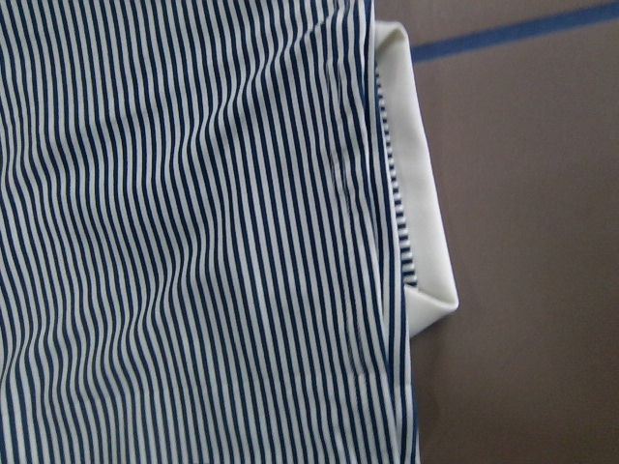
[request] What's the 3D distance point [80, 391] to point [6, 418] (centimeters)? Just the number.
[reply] 5.3
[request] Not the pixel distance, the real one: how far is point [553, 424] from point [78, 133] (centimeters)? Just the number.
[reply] 31.9
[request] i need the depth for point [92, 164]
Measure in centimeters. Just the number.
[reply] 26.3
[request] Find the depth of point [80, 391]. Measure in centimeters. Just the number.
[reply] 26.5
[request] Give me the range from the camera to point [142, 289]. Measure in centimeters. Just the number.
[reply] 26.1
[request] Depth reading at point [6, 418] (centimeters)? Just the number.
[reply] 27.0
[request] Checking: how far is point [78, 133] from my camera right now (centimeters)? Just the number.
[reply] 26.3
